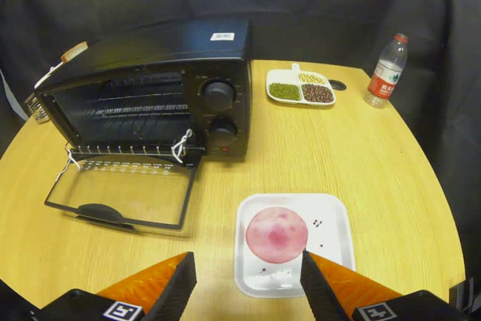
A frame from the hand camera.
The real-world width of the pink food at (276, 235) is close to 8.3 cm.
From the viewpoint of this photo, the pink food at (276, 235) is 27.9 cm away.
